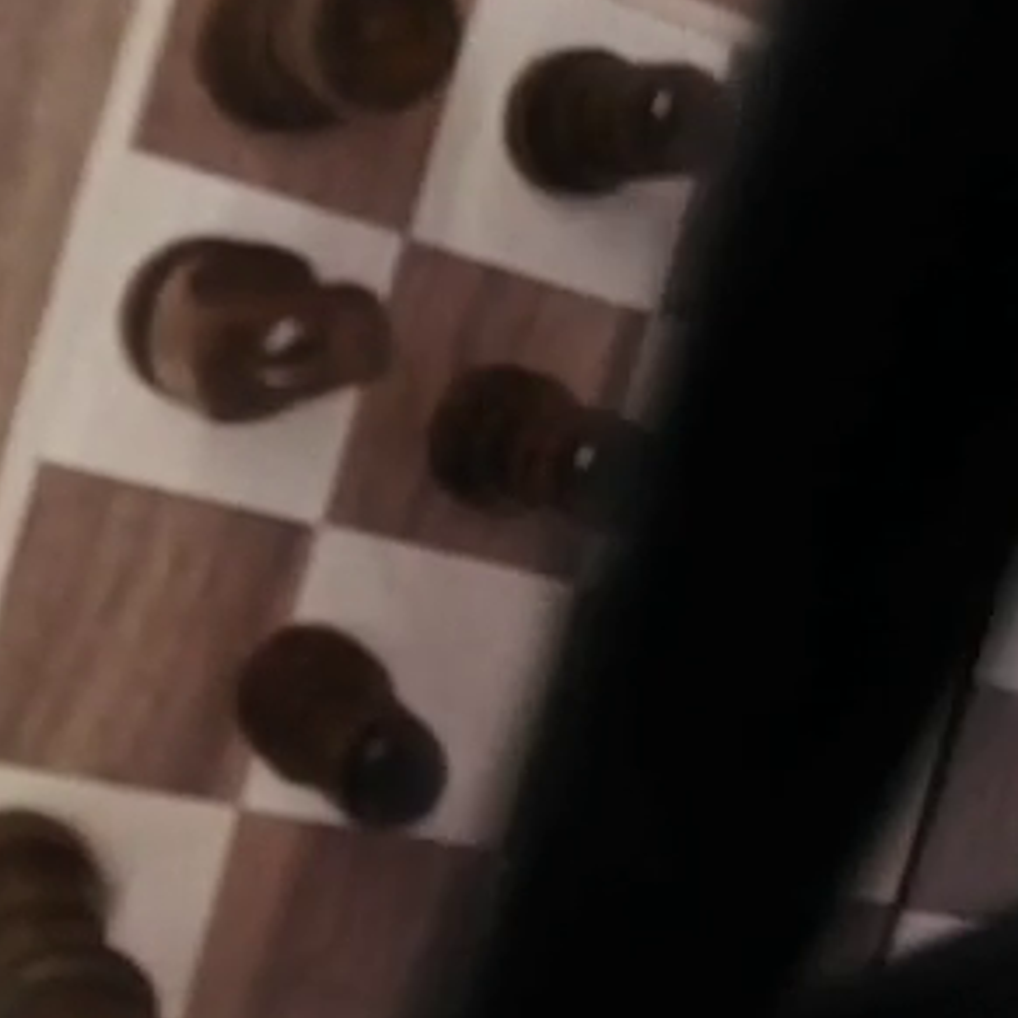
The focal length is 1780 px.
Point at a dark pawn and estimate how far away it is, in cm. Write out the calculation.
Pixel: (327, 718)
Edges: (295, 778), (391, 682)
Size in the image = √((391 - 295)² + (778 - 682)²) = 136 px
Physical size ≈ 1.3 cm
Distance = focal length · physical size / size in the image = 1780 · 1.3 / 136 = 17.0 cm
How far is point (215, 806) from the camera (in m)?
0.180
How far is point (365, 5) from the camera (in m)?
0.144
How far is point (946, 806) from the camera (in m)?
0.217
